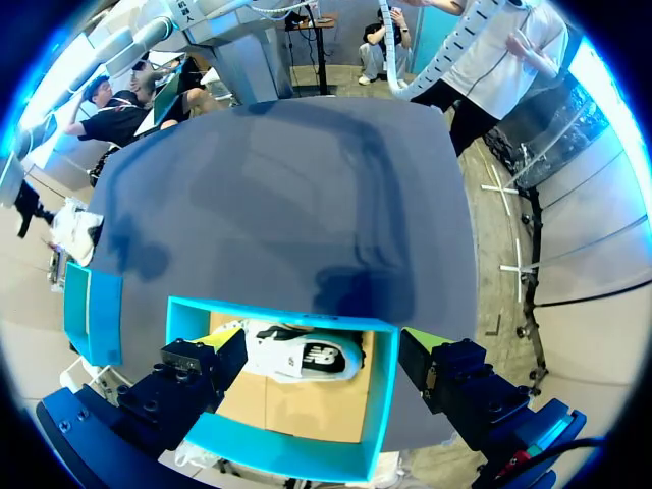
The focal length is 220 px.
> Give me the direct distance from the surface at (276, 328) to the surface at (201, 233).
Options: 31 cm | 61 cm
31 cm
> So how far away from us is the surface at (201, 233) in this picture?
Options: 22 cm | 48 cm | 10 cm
48 cm
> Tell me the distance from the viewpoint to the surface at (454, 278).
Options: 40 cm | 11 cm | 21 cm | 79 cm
40 cm
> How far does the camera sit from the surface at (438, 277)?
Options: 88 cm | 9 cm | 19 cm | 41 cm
41 cm
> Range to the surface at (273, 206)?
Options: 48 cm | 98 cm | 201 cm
48 cm
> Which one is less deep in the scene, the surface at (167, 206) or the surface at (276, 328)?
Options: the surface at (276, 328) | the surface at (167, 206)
the surface at (276, 328)
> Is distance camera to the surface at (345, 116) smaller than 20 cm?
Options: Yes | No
No
